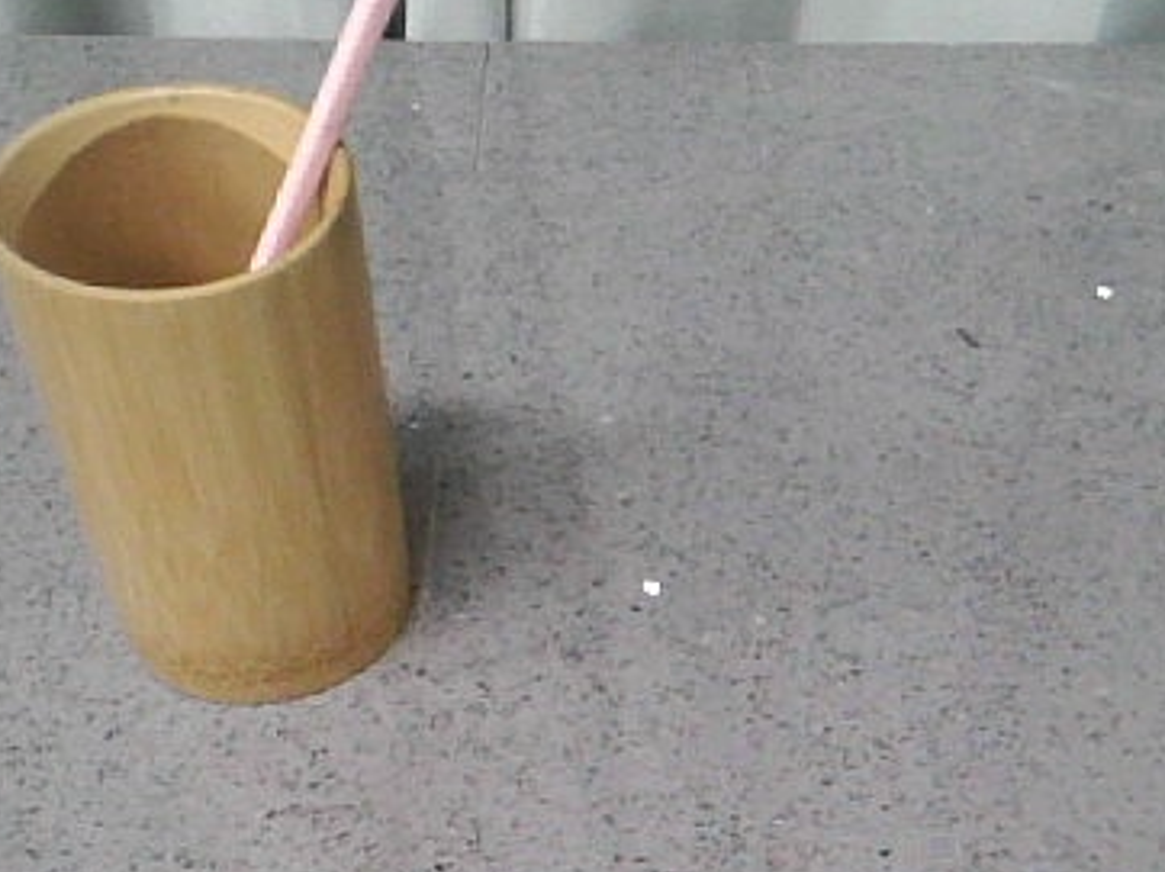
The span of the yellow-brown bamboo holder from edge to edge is 7.1 cm.
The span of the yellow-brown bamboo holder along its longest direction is 14.4 cm.
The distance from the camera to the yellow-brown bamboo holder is 32.6 cm.
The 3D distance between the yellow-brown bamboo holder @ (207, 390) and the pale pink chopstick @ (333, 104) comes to 6.7 cm.
